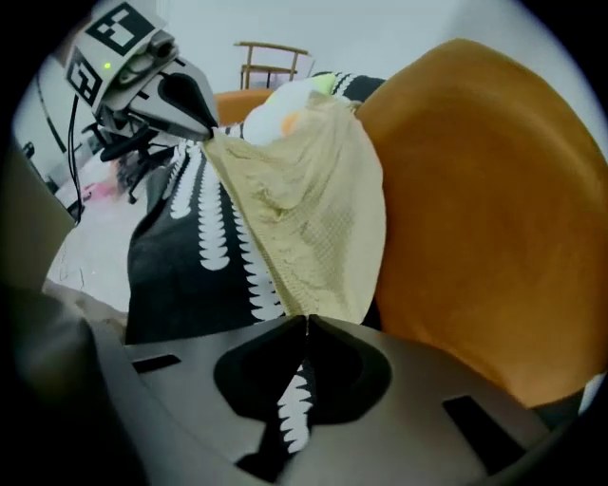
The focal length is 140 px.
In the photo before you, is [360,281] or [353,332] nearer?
[353,332]

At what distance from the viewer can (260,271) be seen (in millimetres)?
224

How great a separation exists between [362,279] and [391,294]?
0.042 m

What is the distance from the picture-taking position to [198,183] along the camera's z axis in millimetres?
316

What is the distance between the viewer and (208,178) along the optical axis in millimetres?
329

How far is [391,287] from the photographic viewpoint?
15.3cm

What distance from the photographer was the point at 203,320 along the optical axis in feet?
0.577

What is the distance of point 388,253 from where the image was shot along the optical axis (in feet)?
0.521

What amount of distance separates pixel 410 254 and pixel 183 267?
1.128 feet

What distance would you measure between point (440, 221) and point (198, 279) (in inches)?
13.37

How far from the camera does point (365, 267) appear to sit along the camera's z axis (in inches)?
6.17

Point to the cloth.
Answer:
(313,200)

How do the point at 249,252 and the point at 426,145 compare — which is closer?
the point at 426,145

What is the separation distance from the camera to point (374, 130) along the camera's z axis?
0.580 feet

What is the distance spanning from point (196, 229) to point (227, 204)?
85 mm

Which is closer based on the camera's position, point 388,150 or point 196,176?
point 388,150

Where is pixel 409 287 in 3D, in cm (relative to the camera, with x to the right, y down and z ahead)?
(11.2, 4.8, 13.4)

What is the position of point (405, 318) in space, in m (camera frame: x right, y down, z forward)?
(0.111, 0.085, 0.133)
